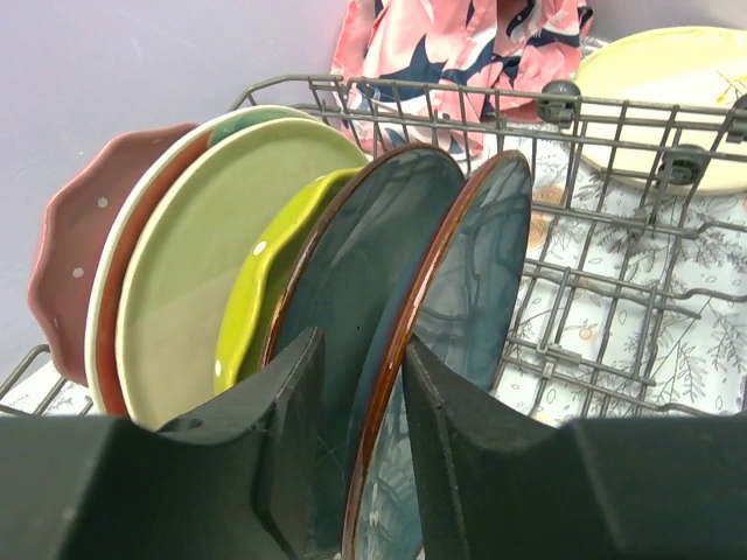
Operator: After turning this image 90 degrees to the left, is the plate located at [201, 232] in the top or bottom half?
A. top
B. bottom
Robot: B
Operator: Suppose the picture is shown in a mirror. Does the dish rack located at [605, 387] then appear on the left?
A. yes
B. no
Robot: A
